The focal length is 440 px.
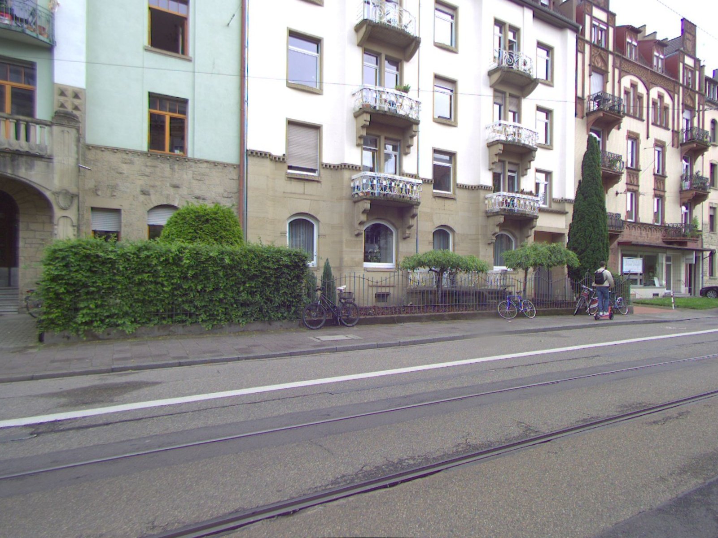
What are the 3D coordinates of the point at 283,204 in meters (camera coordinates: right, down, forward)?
(-3.00, -2.47, 17.63)

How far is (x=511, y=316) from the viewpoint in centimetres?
1444

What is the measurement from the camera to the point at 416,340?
32.6ft

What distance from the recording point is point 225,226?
11.7 m

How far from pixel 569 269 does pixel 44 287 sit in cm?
1862

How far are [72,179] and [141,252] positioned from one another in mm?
4844

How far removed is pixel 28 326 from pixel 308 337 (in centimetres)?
660

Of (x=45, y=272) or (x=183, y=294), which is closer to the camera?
(x=45, y=272)

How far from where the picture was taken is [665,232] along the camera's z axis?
105 feet

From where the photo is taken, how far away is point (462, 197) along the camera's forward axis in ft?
73.4

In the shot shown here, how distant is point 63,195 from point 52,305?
4670 mm

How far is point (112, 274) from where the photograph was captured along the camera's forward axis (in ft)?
30.9

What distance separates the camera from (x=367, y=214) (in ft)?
62.7

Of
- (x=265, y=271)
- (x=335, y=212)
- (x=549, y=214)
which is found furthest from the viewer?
(x=549, y=214)

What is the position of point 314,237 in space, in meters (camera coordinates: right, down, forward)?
(-1.84, -1.27, 18.57)

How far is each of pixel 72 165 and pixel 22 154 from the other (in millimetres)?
1098

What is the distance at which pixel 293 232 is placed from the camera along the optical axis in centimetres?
1859

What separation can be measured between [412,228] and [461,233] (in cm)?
342

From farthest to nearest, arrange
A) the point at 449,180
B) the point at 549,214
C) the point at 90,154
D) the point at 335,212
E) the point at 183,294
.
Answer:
the point at 549,214 > the point at 449,180 > the point at 335,212 > the point at 90,154 > the point at 183,294

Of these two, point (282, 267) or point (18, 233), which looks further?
point (18, 233)

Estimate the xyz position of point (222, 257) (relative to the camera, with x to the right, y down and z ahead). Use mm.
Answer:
(-3223, -256, 10507)

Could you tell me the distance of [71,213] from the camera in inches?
489

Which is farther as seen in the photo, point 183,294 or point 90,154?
point 90,154
